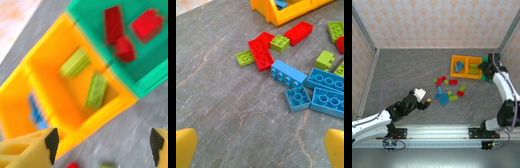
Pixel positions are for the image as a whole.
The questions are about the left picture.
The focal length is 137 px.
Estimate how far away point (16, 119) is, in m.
0.289
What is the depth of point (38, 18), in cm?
35.7
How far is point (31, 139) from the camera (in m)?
0.073
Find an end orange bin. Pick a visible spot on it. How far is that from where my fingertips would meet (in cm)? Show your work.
Where the fingertips would meet: at (104, 134), depth ≈ 9.3 cm
End orange bin: at (7, 105), depth ≈ 29.3 cm
Ahead = object depth - fingertip depth = 29.3 - 9.3 = 20.0 cm
Right of the fingertips ≈ -20.8 cm
Down from the fingertips ≈ 1.3 cm
Total distance = √(ahead² + right² + down²) = √(20.0² + (-20.8)² + 1.3²) = 28.9 cm
